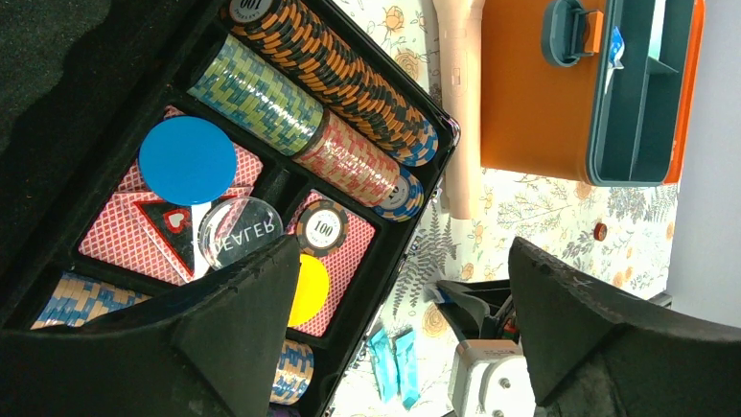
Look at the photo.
(1) Counting pixel columns from the left edge, does the blue disc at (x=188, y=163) come after the middle column?
Solution: no
(2) If the image is rotated 180 degrees, which side of the blue disc does the teal packet at (x=405, y=349) end up on: right or left?
Solution: left
(3) In a Cartesian frame with y pointing up over the image, would subtracting the y of the blue disc from the y of the teal packet at (x=405, y=349) give a positive or negative number?
Solution: negative
(4) If the items were listed from top to bottom as they appear in the image, would the blue disc come after the teal packet at (x=405, y=349)?
Solution: no
(5) If depth is the z coordinate along the optical axis, pointing away from the lens, is the depth of the blue disc lower than that of the teal packet at (x=405, y=349)?
Solution: yes
